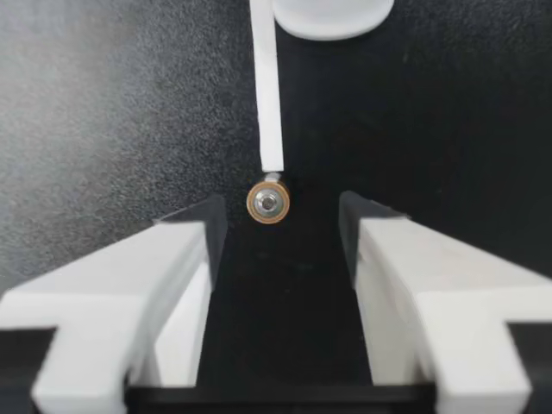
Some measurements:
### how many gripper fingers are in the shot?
There are two gripper fingers.

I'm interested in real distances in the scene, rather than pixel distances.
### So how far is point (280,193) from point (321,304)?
approximately 6.8 centimeters

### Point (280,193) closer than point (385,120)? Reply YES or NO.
YES

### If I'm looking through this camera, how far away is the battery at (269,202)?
approximately 17.9 centimeters

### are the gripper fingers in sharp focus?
No, they're blurry.

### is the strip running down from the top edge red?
No, it's white.

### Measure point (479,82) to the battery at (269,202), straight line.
approximately 10.0 centimeters

